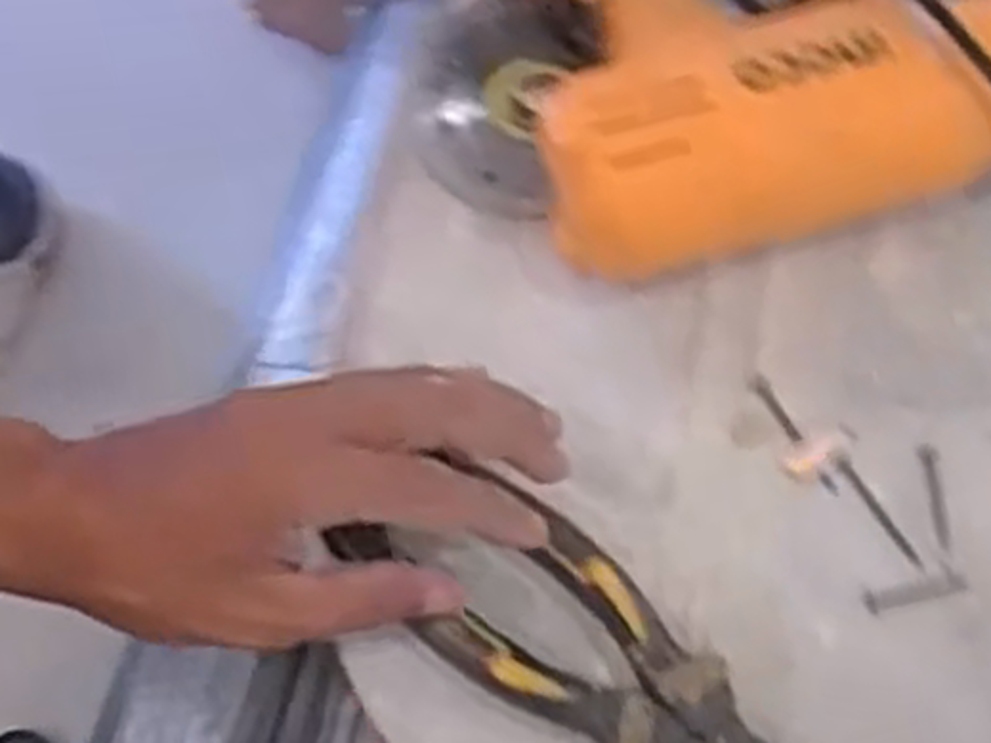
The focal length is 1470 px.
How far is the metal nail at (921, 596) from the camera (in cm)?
50.3
